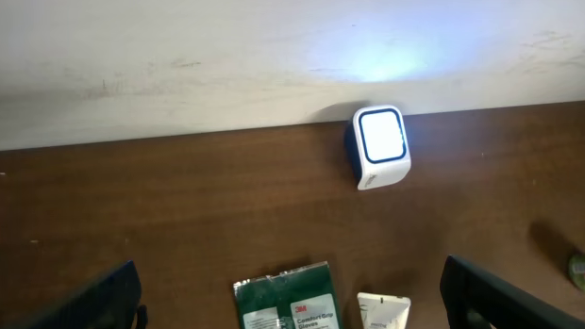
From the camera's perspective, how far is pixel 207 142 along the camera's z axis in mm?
539

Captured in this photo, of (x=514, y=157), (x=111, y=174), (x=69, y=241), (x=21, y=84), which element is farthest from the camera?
(x=514, y=157)

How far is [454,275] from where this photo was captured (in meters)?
0.087

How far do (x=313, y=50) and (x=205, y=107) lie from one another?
0.193 meters

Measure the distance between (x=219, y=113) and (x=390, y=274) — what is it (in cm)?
37.9

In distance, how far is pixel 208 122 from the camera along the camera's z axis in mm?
522

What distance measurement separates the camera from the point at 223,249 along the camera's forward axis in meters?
0.470

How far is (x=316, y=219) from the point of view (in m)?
0.508

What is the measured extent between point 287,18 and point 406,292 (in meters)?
0.431

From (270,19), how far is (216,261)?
0.344 meters

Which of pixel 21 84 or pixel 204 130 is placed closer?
pixel 21 84

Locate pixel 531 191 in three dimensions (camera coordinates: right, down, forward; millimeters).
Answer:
(462, 53, 583)

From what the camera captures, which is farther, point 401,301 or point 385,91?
point 385,91

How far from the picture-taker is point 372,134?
497 mm

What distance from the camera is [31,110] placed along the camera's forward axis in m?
0.419

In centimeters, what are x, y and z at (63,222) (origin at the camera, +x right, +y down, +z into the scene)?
(-34.5, 8.7, 45.8)

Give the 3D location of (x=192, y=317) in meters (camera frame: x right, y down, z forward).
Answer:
(-0.141, 0.215, 0.427)

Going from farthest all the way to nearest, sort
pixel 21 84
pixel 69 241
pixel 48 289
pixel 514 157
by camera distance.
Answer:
pixel 514 157, pixel 69 241, pixel 48 289, pixel 21 84

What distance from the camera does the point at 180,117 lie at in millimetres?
496

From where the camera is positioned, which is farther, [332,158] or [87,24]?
[332,158]

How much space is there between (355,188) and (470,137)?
0.279 m

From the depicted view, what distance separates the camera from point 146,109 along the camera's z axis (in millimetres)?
462

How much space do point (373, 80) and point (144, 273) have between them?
1.492 feet
